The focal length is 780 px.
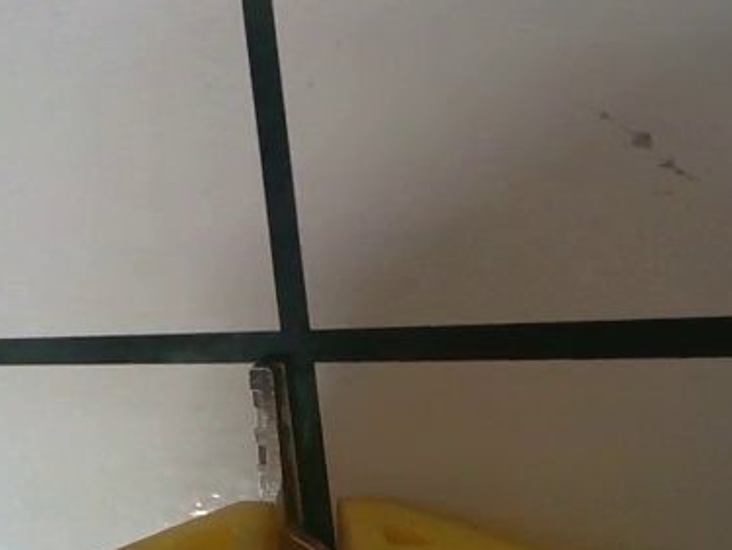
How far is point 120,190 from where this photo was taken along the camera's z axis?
9.7cm

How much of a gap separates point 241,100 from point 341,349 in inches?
1.23

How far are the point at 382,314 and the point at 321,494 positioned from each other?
2.4 centimetres

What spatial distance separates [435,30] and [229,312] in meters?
0.041

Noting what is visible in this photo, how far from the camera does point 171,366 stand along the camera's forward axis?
0.099 meters

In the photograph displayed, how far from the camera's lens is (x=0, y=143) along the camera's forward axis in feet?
0.336

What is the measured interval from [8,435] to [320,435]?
5.0 cm

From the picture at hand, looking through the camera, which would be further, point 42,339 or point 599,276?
point 42,339

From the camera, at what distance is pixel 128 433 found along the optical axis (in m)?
0.102

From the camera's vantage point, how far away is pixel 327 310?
9.0 cm

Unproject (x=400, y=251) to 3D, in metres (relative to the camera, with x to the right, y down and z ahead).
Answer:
(0.004, -0.003, 0.086)

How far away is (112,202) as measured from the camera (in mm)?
98

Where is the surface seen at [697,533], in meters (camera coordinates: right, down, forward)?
(0.033, 0.026, 0.081)

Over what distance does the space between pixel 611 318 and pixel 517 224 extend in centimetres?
1.3

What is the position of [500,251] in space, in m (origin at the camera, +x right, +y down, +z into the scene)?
(0.014, -0.002, 0.083)

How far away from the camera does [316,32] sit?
8.5 centimetres

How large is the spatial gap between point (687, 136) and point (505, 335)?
26 mm

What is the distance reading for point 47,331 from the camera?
0.343ft

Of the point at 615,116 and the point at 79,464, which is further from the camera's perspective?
the point at 79,464

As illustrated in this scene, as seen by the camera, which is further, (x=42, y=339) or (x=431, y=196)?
(x=42, y=339)

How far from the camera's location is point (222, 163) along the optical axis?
92mm
